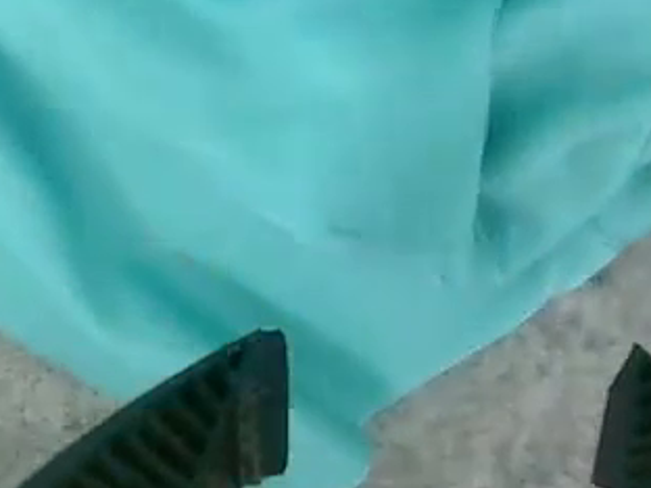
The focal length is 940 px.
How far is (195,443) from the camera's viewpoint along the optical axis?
10.9cm

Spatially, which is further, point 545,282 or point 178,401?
point 545,282

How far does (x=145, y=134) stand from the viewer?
144mm

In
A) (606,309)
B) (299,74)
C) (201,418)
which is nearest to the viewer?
(201,418)

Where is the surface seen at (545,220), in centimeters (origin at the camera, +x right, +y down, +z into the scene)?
(3.4, -0.4, 14.5)

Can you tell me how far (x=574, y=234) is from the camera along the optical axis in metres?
0.148

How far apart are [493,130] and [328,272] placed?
3.7 cm

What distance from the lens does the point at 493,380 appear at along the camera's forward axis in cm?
16.6

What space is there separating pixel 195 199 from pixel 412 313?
4.1 cm

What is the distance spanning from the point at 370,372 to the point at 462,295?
23mm

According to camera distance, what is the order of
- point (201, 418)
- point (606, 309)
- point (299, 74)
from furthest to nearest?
point (606, 309)
point (299, 74)
point (201, 418)

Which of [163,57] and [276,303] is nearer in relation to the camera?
[163,57]

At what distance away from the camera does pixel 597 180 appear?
5.49 inches

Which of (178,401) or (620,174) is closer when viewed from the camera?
(178,401)

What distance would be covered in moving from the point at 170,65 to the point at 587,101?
61 millimetres

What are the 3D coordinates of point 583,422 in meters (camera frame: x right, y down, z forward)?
(0.046, 0.032, 0.169)

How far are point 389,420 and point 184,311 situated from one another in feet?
0.143

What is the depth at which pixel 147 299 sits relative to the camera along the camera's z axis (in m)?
0.157

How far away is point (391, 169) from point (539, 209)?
24 millimetres

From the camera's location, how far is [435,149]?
0.455ft

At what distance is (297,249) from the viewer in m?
0.155

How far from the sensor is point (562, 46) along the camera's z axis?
13.2 cm

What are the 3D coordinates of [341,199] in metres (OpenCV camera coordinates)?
(0.002, -0.007, 0.144)
